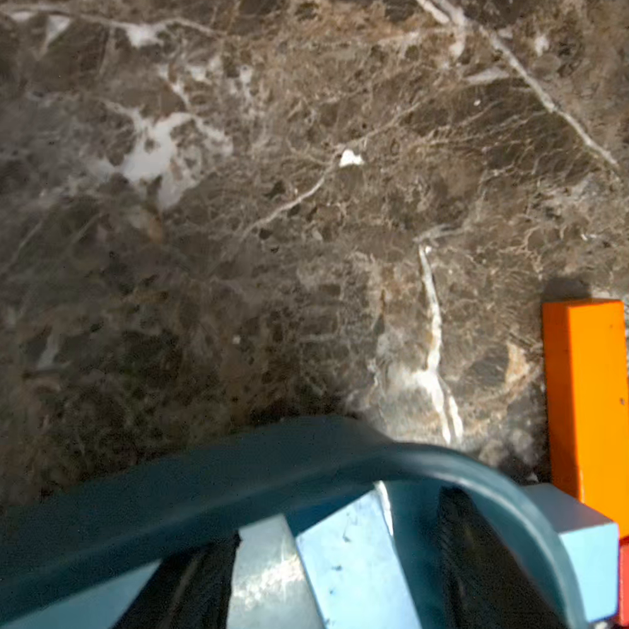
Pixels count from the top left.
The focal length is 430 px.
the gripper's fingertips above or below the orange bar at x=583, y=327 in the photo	below
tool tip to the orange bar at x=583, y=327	12.4cm
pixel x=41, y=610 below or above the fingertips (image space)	below
